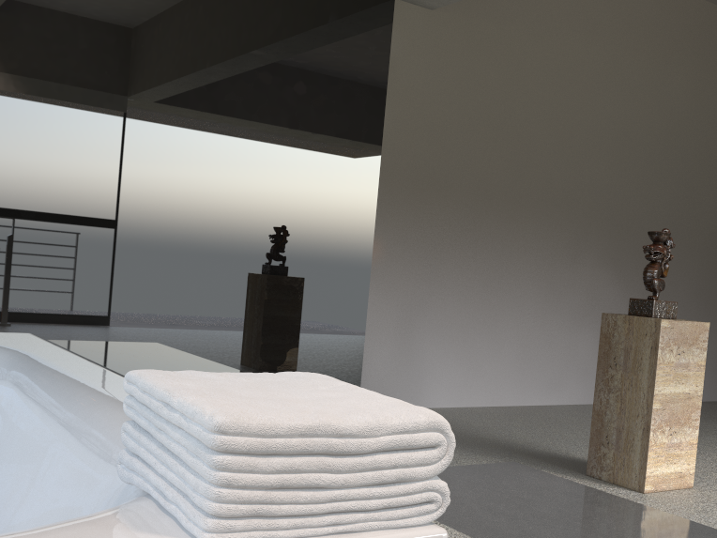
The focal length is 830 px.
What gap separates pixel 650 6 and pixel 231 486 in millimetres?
5956

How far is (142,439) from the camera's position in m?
0.98

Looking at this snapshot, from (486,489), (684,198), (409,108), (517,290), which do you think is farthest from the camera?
(684,198)

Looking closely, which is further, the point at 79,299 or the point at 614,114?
the point at 614,114

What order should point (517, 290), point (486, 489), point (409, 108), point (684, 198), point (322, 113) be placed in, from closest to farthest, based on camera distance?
point (486, 489), point (322, 113), point (409, 108), point (517, 290), point (684, 198)

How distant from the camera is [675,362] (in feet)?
11.1

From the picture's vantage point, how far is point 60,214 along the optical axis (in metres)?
3.70

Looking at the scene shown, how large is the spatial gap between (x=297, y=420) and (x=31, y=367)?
1.27m

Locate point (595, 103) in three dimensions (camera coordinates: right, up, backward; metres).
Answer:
(1.59, 1.11, -5.69)

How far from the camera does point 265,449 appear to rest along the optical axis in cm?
82

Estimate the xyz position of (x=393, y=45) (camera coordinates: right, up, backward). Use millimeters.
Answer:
(196, 1249, -4708)

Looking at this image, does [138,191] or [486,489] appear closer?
[486,489]

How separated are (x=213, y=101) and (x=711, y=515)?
2846mm

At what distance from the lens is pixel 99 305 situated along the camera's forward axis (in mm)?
3823

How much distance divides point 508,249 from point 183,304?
221cm

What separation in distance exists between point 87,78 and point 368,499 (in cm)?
330

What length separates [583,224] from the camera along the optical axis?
18.6 ft

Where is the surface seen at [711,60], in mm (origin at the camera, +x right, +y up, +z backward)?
(2653, 1563, -6395)

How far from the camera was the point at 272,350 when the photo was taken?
436 cm

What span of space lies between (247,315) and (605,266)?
2.79 metres

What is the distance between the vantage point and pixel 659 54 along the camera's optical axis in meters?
6.04

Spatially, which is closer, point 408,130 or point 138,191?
point 138,191

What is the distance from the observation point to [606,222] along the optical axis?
5.81m
